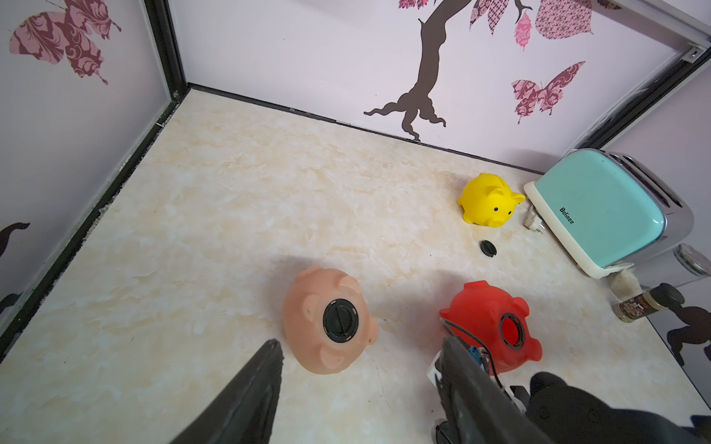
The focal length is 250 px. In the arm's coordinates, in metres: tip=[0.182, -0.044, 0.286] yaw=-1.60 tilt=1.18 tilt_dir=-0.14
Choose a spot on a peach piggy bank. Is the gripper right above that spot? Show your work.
Peach piggy bank: pixel (329, 324)
Where the gripper would land: (297, 410)
Error right in the image ≈ 0.018 m
Error up in the image ≈ 0.067 m
Image right, in the arm's axes = (cos(yaw), sin(yaw)) = (cos(-1.60), sin(-1.60)) = (-0.029, -1.000)
Image up, in the arm's axes = (-sin(yaw), cos(yaw)) = (1.000, -0.029)
Move = error right * image right + error up * image up = 0.018 * (-0.029, -1.000) + 0.067 * (1.000, -0.029) = (0.066, -0.020) m
Goal = tip + move = (0.182, -0.044) + (0.066, -0.020) = (0.248, -0.064) m
Distance to move = sqrt(0.066^2 + (-0.020)^2) = 0.069 m
Lined up (within 0.02 m)? 0.069 >= 0.02, so no
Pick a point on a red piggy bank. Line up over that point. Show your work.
Red piggy bank: pixel (485, 310)
Where the gripper would land: (297, 410)
Error right in the image ≈ 0.235 m
Error up in the image ≈ 0.103 m
Image right, in the arm's axes = (cos(yaw), sin(yaw)) = (cos(-1.60), sin(-1.60)) = (-0.029, -1.000)
Image up, in the arm's axes = (-sin(yaw), cos(yaw)) = (1.000, -0.029)
Move = error right * image right + error up * image up = 0.235 * (-0.029, -1.000) + 0.103 * (1.000, -0.029) = (0.096, -0.238) m
Goal = tip + move = (0.182, -0.044) + (0.096, -0.238) = (0.278, -0.282) m
Distance to move = sqrt(0.096^2 + (-0.238)^2) = 0.257 m
Lined up before the move (within 0.02 m)? 0.257 >= 0.02, so no
